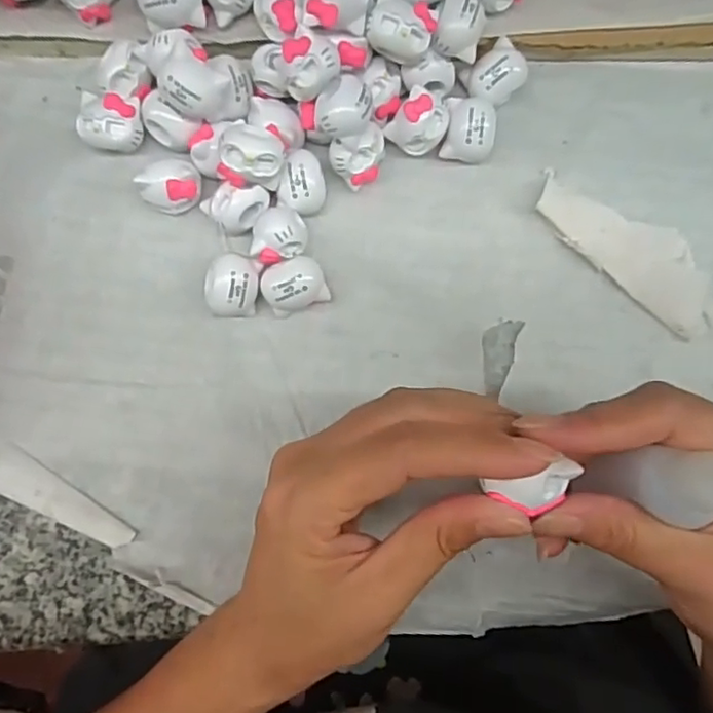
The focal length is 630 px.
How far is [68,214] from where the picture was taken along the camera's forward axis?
265mm

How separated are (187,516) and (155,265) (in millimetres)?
105

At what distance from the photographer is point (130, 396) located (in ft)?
0.853

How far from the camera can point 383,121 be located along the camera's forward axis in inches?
10.48

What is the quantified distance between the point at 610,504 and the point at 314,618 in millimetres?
92

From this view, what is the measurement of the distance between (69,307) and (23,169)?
0.062 meters

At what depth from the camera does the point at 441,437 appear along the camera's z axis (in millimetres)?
169

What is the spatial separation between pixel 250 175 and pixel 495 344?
0.123 meters

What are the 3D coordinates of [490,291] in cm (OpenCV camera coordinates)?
(5.7, -2.8, 26.8)

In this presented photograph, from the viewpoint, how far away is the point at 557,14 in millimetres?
268

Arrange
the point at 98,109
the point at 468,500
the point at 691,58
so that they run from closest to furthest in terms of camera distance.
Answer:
the point at 468,500 < the point at 98,109 < the point at 691,58

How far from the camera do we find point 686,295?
0.270 m

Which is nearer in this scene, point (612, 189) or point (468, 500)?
point (468, 500)

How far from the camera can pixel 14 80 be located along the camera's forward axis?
0.268 m

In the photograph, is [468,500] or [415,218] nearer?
[468,500]

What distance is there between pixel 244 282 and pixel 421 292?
2.93 inches

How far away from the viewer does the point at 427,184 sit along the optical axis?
0.275 m

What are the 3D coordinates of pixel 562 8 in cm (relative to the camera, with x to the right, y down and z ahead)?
(8.8, -14.8, 26.9)

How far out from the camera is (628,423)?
17.5cm

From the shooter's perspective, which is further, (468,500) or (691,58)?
(691,58)

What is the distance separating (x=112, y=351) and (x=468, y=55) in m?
0.190

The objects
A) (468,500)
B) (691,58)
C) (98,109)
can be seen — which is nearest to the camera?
(468,500)

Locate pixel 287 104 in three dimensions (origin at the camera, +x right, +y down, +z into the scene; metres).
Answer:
(-0.029, -0.105, 0.262)
